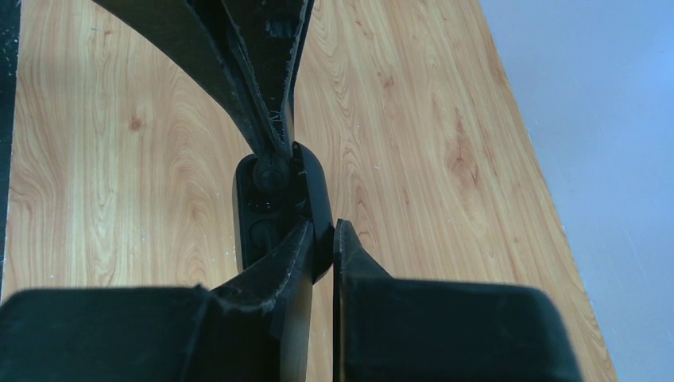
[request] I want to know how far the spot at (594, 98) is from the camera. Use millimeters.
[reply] approx. 473 millimeters
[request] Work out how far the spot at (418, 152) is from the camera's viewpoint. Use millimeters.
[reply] approx. 499 millimeters
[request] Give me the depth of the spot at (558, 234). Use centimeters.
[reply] approx. 52.6 centimeters
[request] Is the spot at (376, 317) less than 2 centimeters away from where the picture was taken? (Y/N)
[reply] N
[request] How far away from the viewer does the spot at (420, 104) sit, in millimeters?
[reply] approx. 528 millimeters
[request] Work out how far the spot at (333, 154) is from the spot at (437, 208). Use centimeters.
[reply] approx. 16.5 centimeters
